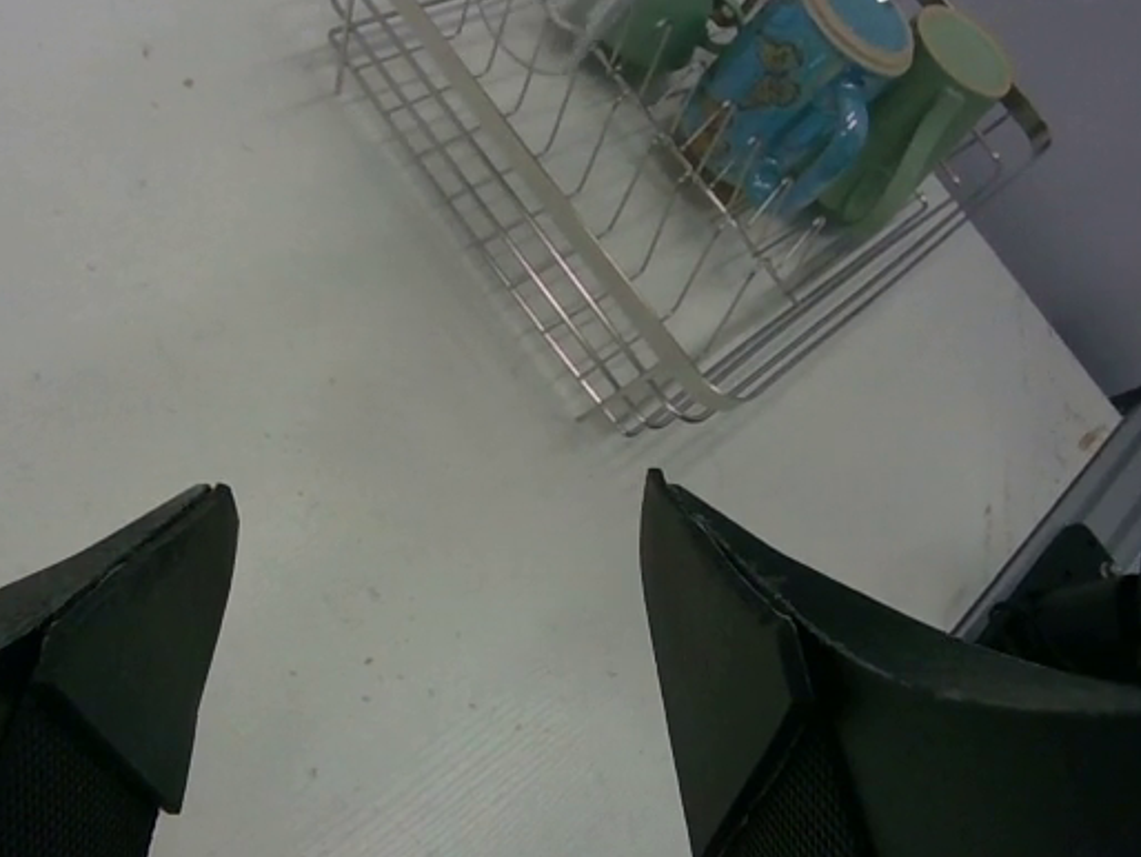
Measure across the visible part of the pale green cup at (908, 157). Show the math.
True size ≈ 13.9 cm
Edge pixels: (869, 232), (978, 26)
Size in pixels = sqrt((978 - 869)^2 + (232 - 26)^2) = 233 px
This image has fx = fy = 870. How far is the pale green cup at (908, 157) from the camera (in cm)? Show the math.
Distance = focal length * true size / size in pixels = 870 * 13.9 / 233 = 51.9 cm
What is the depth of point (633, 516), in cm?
46.4
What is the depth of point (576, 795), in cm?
39.3
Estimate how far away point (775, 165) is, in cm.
51.5
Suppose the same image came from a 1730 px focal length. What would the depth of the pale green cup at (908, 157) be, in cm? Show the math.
Distance = focal length * true size / size in pixels = 1730 * 13.9 / 233 = 103.2 cm
